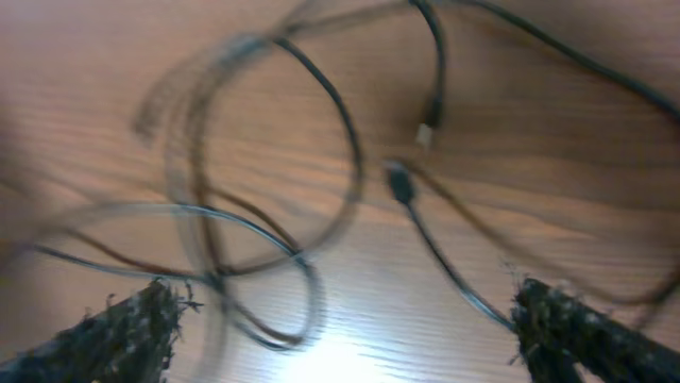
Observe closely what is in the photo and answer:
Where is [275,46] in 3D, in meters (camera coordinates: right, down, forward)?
(-0.047, -0.111, 0.267)

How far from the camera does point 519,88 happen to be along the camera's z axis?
23.1cm

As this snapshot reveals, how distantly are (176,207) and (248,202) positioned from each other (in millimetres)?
59

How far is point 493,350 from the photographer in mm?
214

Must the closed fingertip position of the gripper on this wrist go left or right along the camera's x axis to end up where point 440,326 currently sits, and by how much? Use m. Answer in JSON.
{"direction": "right", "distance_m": 0.067}

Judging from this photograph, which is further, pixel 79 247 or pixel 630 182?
pixel 79 247

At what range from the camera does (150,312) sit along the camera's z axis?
3.34 inches

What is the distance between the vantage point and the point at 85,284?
0.889 feet

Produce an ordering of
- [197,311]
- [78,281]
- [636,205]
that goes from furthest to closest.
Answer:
[78,281], [197,311], [636,205]

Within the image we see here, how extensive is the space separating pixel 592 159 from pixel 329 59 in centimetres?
19.0

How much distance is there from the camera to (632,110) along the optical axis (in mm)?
217

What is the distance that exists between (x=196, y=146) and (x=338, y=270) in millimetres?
146

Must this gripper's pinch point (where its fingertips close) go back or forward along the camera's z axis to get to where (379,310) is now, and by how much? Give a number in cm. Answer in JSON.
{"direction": "forward", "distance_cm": 13.4}

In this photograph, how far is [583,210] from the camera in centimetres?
21.5

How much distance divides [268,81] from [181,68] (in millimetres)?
78

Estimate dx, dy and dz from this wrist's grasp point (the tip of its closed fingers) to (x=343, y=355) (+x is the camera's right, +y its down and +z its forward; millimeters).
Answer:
(5, 76, 135)

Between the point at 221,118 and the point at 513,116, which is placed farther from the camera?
the point at 221,118

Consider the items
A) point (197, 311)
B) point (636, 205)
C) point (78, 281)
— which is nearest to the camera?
point (636, 205)

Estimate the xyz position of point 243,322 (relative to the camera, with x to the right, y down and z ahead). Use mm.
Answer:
(-66, 95, 244)

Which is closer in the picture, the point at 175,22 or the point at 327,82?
the point at 327,82

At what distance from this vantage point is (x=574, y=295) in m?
0.210

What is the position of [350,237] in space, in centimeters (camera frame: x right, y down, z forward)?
(0.9, 3.3, 23.9)

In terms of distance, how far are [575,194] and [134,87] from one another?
1.114 ft

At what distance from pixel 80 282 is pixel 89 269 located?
0.013 m

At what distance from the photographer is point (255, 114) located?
26.3 cm

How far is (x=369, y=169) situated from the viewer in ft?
0.795

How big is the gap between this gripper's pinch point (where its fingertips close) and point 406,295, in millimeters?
145
